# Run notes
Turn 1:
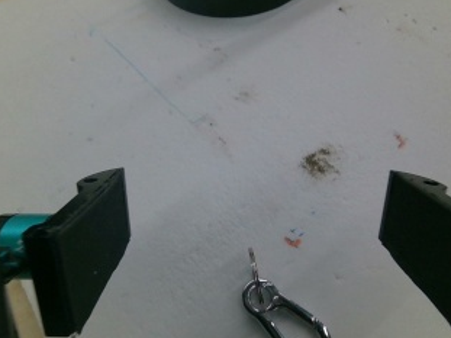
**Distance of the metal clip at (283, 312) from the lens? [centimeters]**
approx. 15.3 centimeters

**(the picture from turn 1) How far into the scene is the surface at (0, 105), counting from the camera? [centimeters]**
approx. 23.3 centimeters

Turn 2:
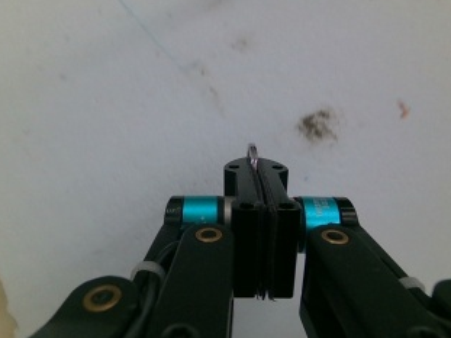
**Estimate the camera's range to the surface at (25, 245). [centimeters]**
approx. 14.6 centimeters

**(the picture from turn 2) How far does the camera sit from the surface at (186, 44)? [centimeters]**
approx. 19.8 centimeters

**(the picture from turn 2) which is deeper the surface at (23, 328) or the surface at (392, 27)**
the surface at (392, 27)

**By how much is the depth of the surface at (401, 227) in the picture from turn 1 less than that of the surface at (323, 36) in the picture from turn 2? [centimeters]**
11.3 centimeters

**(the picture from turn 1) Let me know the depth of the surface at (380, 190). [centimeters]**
approx. 18.2 centimeters

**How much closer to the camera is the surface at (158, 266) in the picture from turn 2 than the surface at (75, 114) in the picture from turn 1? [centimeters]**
15.3 centimeters

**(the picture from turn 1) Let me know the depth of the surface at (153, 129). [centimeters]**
approx. 21.3 centimeters

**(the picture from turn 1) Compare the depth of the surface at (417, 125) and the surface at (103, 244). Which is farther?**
the surface at (417, 125)

